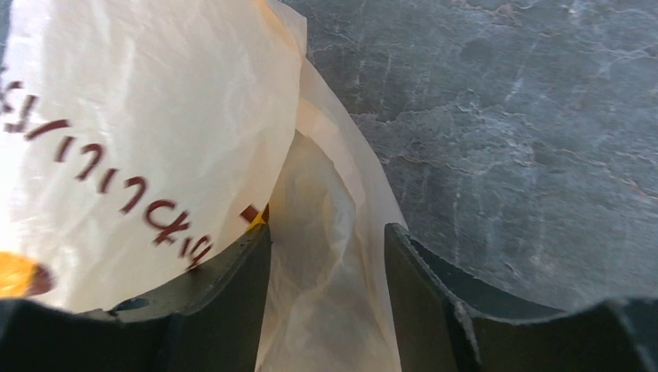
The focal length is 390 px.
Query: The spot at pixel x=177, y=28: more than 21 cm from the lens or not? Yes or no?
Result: no
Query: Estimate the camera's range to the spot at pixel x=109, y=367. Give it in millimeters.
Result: 47 mm
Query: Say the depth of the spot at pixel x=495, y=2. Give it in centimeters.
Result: 18.1 cm
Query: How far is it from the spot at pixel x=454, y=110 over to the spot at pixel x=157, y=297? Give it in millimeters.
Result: 157 mm
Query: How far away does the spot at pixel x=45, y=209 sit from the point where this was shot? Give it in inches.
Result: 3.7 in
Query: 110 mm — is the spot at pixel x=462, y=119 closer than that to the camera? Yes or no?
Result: no
